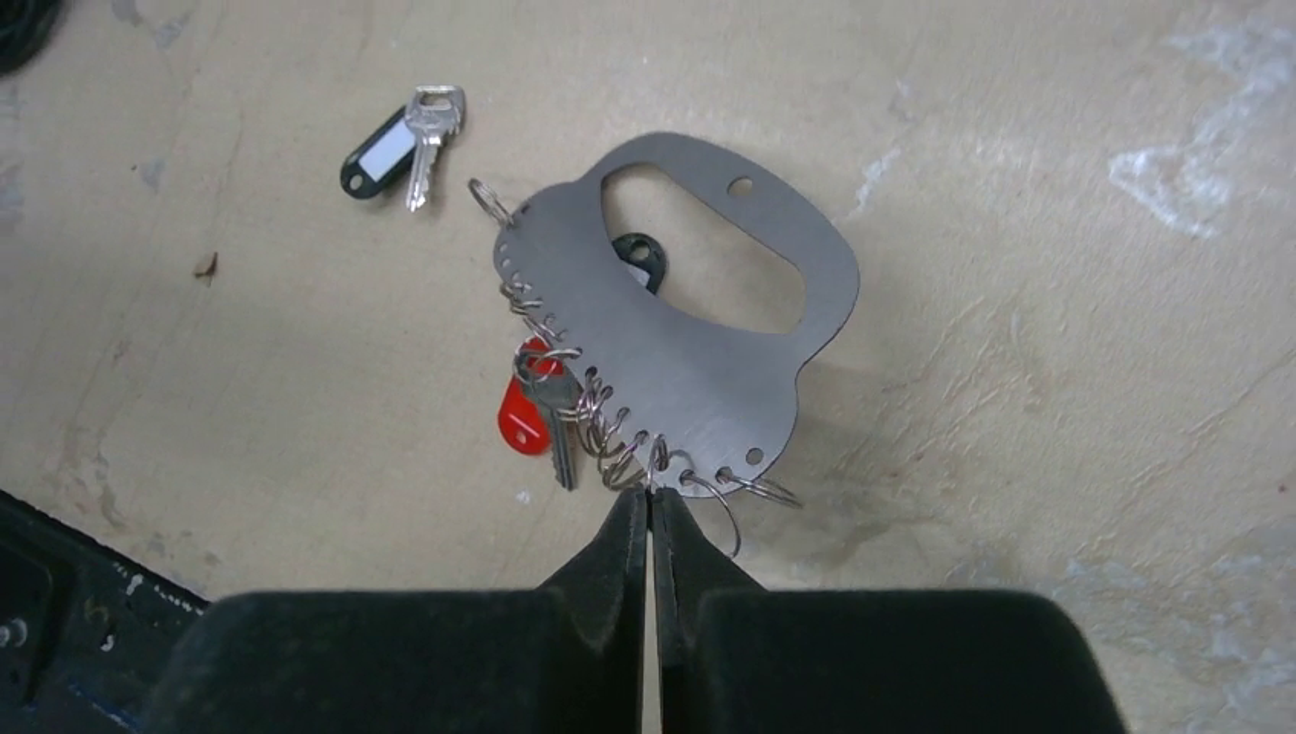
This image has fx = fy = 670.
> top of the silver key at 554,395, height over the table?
1.1 inches
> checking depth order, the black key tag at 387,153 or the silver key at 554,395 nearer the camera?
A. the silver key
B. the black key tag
A
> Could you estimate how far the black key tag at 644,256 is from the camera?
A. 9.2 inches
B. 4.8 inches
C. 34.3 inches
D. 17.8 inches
A
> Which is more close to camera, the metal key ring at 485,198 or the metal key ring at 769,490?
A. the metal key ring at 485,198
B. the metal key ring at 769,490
B
